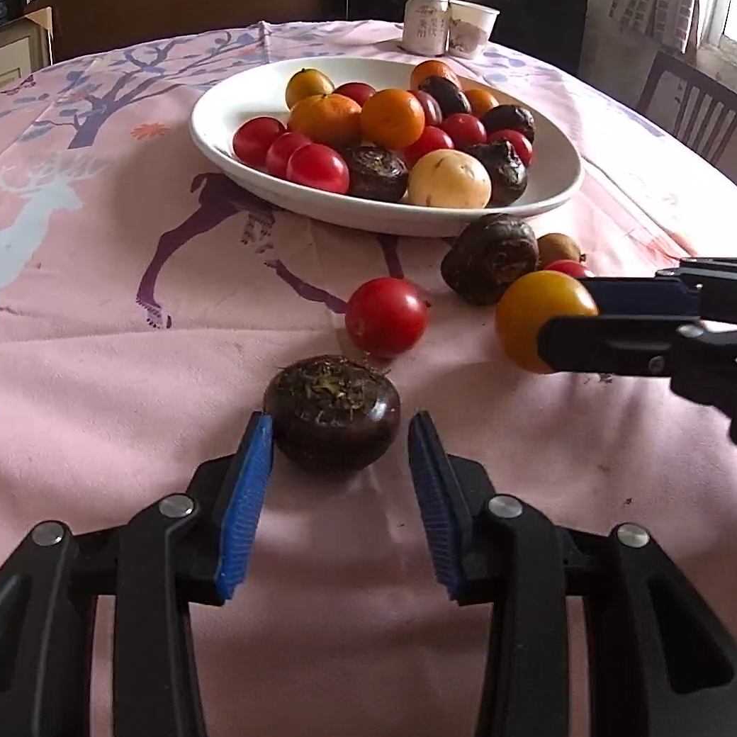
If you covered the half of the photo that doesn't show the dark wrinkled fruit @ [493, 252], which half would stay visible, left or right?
Right.
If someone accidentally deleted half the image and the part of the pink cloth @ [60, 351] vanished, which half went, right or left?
Left.
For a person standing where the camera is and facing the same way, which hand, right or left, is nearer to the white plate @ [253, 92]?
Left.
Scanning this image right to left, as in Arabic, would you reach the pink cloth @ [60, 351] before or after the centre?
After.
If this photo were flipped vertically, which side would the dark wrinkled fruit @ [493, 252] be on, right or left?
Right.
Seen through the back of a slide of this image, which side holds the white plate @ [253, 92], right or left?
Right.
